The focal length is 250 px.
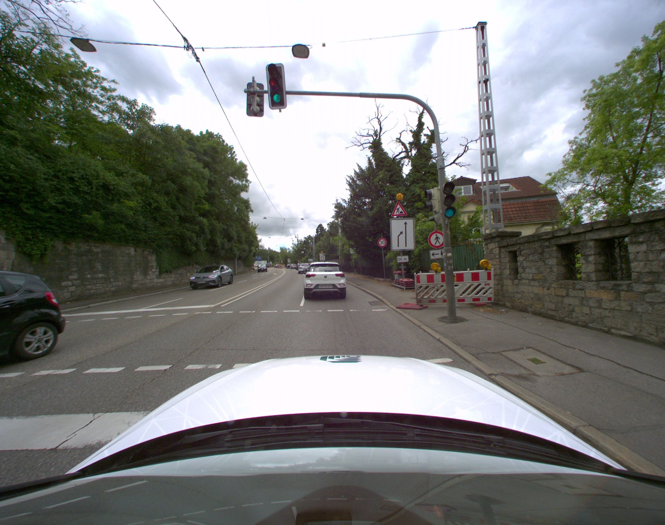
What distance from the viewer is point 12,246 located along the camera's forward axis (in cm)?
932

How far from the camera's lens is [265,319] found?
21.9 ft

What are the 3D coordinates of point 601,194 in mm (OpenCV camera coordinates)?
(10768, -2681, 10128)

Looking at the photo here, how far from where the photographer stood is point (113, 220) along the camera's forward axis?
13090 mm

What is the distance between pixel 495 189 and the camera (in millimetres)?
8003

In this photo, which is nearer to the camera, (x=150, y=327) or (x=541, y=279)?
(x=541, y=279)

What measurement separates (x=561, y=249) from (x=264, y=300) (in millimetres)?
9343

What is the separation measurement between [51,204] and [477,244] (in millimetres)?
16115

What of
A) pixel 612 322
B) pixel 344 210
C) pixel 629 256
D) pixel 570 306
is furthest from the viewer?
pixel 344 210

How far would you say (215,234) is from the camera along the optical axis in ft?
84.0

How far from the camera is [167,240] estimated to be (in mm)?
18493

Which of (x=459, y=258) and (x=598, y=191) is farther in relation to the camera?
(x=598, y=191)

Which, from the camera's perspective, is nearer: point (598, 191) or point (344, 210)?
point (598, 191)

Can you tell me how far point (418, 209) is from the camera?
18058 mm

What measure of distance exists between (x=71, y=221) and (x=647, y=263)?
750 inches

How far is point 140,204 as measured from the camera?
15307 millimetres

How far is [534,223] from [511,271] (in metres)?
18.7

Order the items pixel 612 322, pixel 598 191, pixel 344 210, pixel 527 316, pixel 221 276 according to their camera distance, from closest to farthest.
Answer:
pixel 612 322, pixel 527 316, pixel 598 191, pixel 221 276, pixel 344 210

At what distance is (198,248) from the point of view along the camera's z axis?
859 inches

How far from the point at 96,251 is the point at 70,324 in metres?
11.1

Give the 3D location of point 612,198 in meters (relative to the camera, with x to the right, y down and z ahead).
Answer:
(10.85, -2.42, 9.79)

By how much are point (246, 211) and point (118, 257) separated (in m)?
27.1

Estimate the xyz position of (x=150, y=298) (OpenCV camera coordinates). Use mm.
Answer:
(-9583, 1905, 12786)
